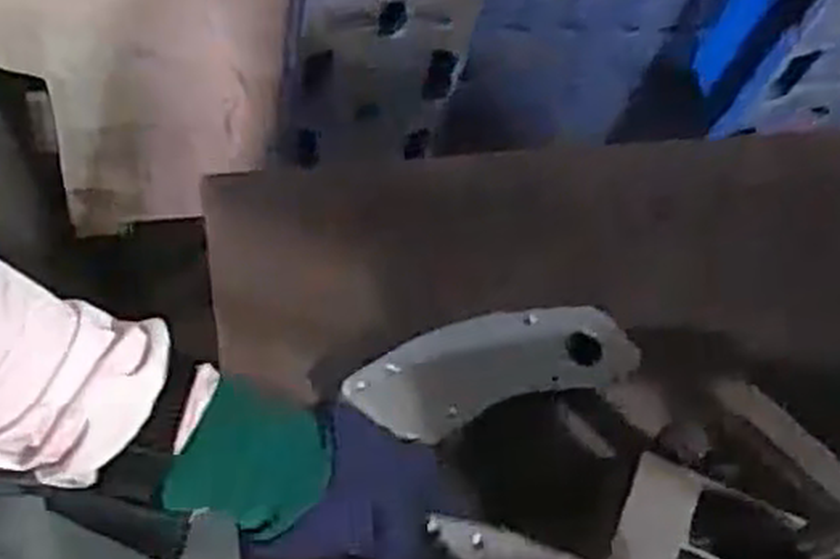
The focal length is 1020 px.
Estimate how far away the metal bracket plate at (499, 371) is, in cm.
63.5
